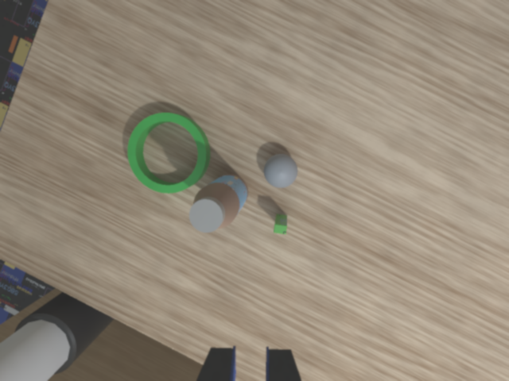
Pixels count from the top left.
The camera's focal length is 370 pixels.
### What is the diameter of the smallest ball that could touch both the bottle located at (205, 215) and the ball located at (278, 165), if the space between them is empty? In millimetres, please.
27

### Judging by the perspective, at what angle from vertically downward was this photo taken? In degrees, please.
10

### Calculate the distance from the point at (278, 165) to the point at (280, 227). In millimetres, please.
69

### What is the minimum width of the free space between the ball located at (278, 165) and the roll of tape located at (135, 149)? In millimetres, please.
69

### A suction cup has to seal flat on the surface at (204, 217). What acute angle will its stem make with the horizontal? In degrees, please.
90

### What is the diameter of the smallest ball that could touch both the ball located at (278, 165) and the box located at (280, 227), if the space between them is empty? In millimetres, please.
36

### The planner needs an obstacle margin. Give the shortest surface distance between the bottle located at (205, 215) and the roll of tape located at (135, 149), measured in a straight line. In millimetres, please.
17

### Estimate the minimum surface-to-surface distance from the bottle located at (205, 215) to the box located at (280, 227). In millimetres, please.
41

